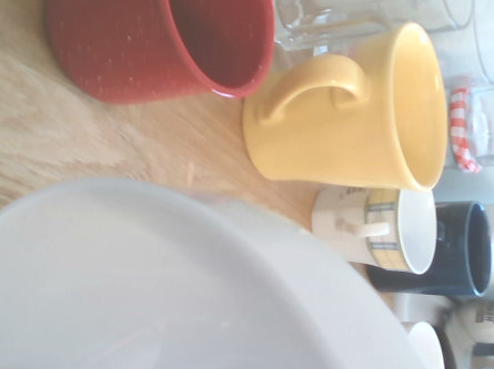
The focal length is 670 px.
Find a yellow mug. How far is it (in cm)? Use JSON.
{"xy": [343, 121], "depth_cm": 39.8}
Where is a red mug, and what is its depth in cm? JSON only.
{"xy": [161, 12], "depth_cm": 27.4}
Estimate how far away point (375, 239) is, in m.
0.495
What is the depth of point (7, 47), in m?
0.313
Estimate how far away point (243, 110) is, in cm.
45.7
